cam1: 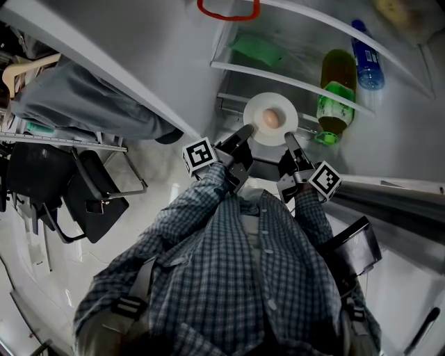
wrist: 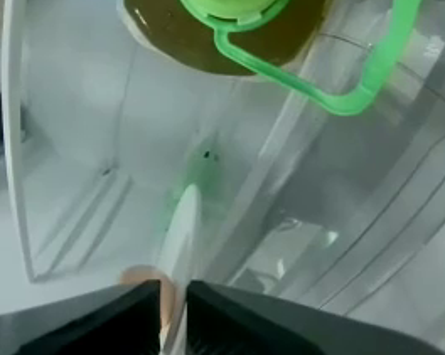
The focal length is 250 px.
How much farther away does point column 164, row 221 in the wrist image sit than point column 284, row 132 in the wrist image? 29.3 centimetres
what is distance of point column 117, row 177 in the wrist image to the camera 47.4 centimetres
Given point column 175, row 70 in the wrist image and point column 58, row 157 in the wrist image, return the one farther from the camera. point column 58, row 157 in the wrist image
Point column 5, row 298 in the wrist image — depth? 22.1 centimetres
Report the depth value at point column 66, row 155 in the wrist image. 45.9 centimetres
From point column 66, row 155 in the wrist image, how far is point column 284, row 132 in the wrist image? 48.1 centimetres
